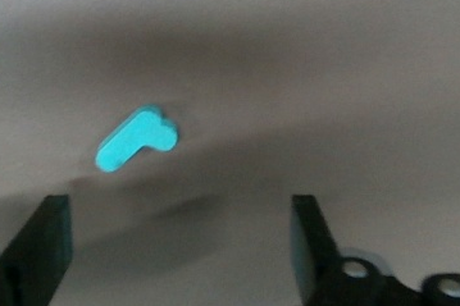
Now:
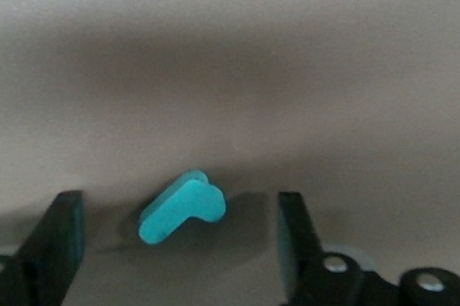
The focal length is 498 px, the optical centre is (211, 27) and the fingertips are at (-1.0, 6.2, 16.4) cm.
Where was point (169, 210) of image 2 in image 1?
[124, 139]
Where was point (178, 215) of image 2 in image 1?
[133, 144]
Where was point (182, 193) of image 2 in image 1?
[136, 125]
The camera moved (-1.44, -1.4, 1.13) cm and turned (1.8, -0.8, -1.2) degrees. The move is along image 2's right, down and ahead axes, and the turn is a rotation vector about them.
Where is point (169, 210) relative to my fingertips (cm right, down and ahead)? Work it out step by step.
In image 1: (124, 139)
Lens distortion: small
Without the rotation = (124, 139) rotated by (-1.8, 0.8, 1.2) degrees = (128, 153)
Parallax in y = 153 − 210 = -57 px
Pixels from centre = 153 − 27 = 126 px
Depth = (focal length × move down − pixels from centre × move ahead) ÷ parallax = (498 × (-1.4) − 126 × 1.13) ÷ (-57) = (-697.2 − 142.38) ÷ (-57) = -839.58 ÷ (-57) = 14.7 cm
Right of the camera = (x − centre x) × depth ÷ focal length = (169 − 211) × 14.7 ÷ 498 = -1.2 cm
Down from the camera = (y − centre y) × depth ÷ focal length = (210 − 27) × 14.7 ÷ 498 = 5.4 cm
From the fingertips = (right, down, depth) − fingertips = (-1.2, 5.4, 14.7) − (-1.0, 6.2, 16.4) = (-0.2, -0.8, -1.7) cm
Between the fingers? yes
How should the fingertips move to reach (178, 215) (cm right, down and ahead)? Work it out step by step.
In image 1: (133, 144)
Lens distortion: small
Without the rotation = (133, 144) rotated by (-1.8, 0.8, 1.2) degrees = (137, 159)
Parallax in y = 159 − 215 = -56 px
Pixels from centre = 159 − 27 = 132 px
Depth = (focal length × move down − pixels from centre × move ahead) ÷ parallax = (498 × (-1.4) − 132 × 1.13) ÷ (-56) = (-697.2 − 149.16) ÷ (-56) = -846.36 ÷ (-56) = 15.1 cm
Right of the camera = (x − centre x) × depth ÷ focal length = (178 − 211) × 15.1 ÷ 498 = -1.0 cm
Down from the camera = (y − centre y) × depth ÷ focal length = (215 − 27) × 15.1 ÷ 498 = 5.7 cm
From the fingertips = (right, down, depth) − fingertips = (-1.0, 5.7, 15.1) − (-1.0, 6.2, 16.4) = (0.0, -0.5, -1.3) cm
Between the fingers? yes
